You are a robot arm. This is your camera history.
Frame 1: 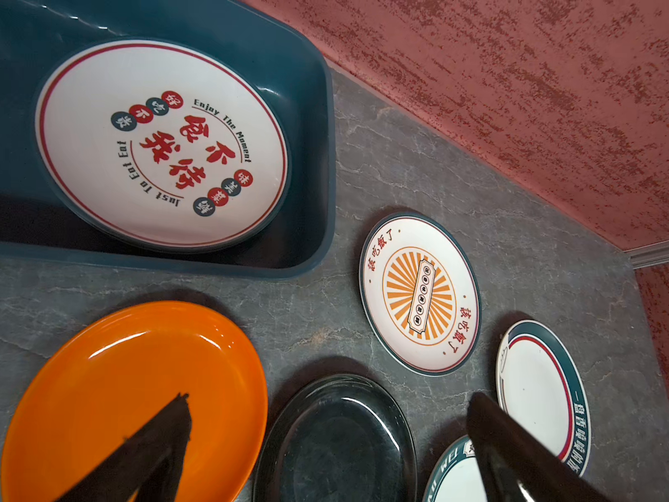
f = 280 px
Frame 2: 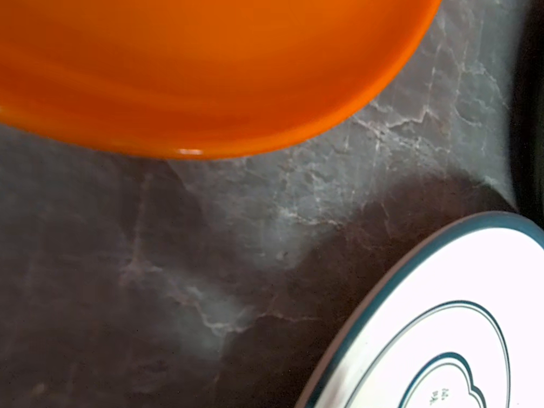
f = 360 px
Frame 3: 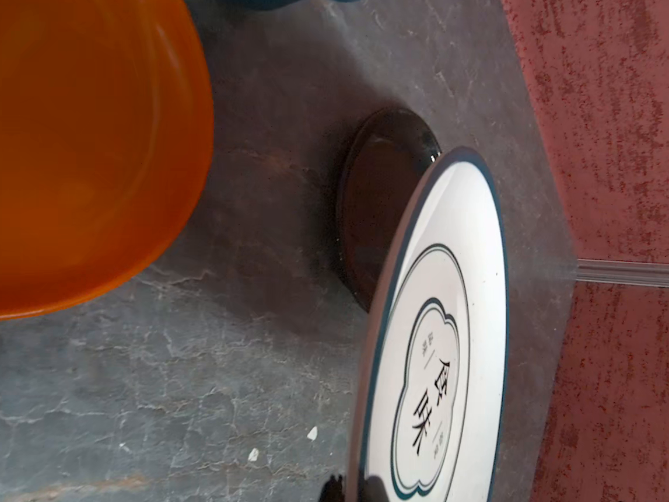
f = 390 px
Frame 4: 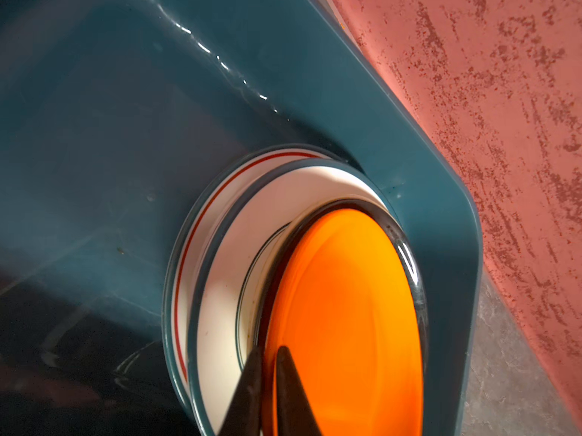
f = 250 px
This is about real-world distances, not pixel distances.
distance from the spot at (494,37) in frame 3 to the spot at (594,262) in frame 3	595 mm
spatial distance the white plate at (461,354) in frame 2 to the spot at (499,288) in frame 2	28 mm
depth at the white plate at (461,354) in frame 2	132 mm
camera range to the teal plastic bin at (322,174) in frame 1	262 mm
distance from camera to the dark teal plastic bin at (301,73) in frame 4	172 mm
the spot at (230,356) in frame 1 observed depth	227 mm
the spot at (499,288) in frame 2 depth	131 mm
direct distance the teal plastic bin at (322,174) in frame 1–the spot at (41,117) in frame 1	210 mm
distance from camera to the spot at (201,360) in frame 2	88 mm
